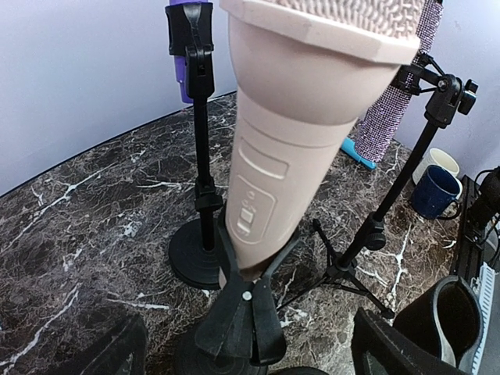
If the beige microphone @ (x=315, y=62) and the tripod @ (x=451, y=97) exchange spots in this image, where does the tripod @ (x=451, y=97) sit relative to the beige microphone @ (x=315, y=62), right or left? left
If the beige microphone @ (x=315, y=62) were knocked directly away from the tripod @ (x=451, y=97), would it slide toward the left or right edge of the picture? left
